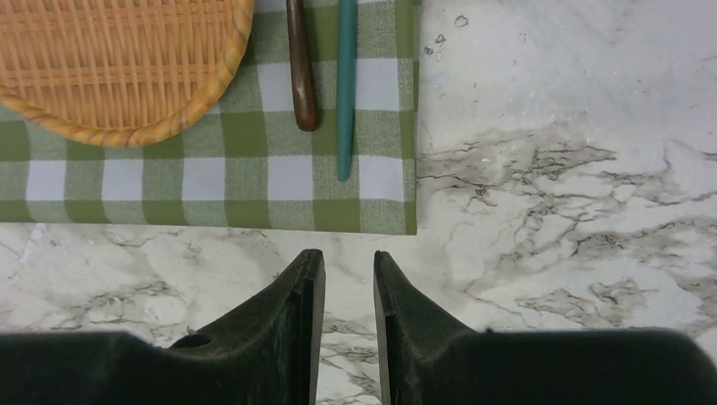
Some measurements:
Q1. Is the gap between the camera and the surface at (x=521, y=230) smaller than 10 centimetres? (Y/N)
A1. N

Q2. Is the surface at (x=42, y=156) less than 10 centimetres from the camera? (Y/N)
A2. N

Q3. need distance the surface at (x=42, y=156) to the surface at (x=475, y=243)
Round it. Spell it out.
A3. twenty-six centimetres

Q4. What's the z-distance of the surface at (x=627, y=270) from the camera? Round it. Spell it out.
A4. twenty-three centimetres

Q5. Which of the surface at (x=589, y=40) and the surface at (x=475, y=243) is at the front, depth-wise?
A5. the surface at (x=589, y=40)

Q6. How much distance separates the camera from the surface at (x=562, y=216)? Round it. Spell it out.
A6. twenty-three centimetres

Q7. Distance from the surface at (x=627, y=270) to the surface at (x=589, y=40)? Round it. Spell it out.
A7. thirteen centimetres

